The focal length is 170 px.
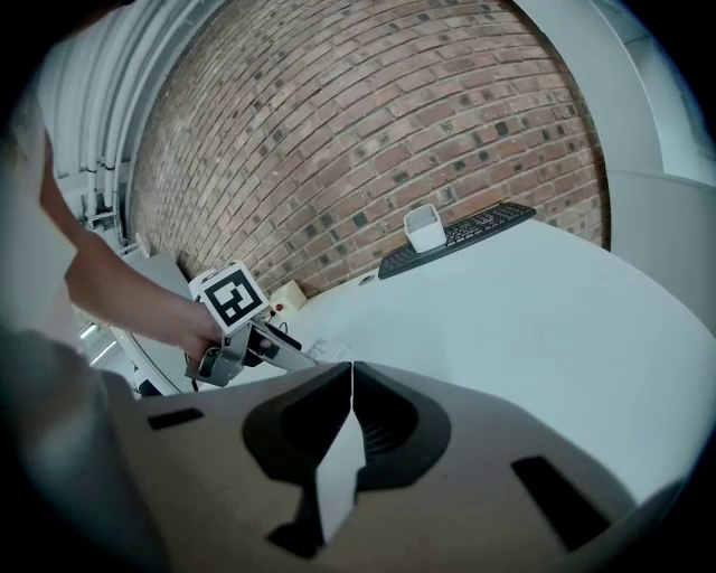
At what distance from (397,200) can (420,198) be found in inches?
2.69

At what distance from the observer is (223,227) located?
2.192 ft

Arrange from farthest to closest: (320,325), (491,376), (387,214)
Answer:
1. (387,214)
2. (320,325)
3. (491,376)

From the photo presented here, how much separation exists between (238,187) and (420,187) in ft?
2.267

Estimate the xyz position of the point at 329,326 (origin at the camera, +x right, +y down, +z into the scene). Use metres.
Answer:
(-0.068, 0.111, 0.406)

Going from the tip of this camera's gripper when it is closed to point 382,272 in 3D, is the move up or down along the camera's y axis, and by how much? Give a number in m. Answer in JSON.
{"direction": "up", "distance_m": 0.078}

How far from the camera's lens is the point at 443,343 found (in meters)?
0.195

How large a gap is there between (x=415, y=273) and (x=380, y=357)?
0.761 feet

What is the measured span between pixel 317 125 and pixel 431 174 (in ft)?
1.264

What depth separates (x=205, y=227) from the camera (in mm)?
695

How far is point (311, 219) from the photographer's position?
1.874ft

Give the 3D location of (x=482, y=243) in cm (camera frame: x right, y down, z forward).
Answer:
(28.6, -8.6, 33.0)

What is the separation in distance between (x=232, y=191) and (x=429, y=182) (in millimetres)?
762

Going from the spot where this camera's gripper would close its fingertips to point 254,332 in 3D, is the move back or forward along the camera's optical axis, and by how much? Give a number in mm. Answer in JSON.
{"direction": "forward", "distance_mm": 80}

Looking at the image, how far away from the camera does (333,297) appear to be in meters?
0.570

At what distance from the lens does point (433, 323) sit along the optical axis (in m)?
0.233

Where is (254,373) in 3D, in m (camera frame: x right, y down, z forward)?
(-0.283, 0.254, 0.392)

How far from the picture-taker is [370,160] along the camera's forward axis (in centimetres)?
44.3

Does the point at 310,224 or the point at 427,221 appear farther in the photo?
the point at 310,224

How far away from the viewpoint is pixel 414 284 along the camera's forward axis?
0.354 meters

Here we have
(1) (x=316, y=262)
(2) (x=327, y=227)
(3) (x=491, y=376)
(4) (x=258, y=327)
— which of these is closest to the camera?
(3) (x=491, y=376)

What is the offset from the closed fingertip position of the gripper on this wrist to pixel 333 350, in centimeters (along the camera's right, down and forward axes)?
(-3.3, 6.6, 16.9)

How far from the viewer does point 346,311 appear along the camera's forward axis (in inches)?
16.85

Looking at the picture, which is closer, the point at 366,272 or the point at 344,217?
the point at 344,217

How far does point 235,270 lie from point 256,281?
0.701m

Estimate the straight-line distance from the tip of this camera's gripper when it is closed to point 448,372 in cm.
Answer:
12.7

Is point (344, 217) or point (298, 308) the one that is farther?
point (298, 308)
